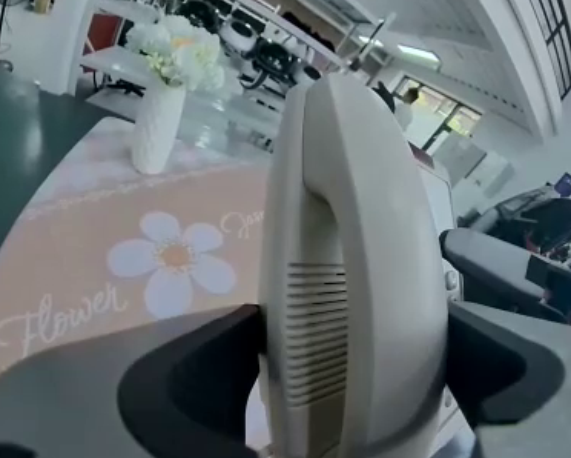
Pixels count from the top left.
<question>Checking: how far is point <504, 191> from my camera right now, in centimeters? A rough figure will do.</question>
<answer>246cm</answer>
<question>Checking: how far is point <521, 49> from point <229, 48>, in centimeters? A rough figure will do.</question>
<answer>271cm</answer>
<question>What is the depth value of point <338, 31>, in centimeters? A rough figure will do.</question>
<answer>458cm</answer>
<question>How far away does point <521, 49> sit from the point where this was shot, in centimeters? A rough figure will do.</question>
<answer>107cm</answer>
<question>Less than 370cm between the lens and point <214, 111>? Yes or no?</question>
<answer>yes</answer>
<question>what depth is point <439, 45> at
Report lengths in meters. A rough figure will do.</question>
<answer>2.39m</answer>
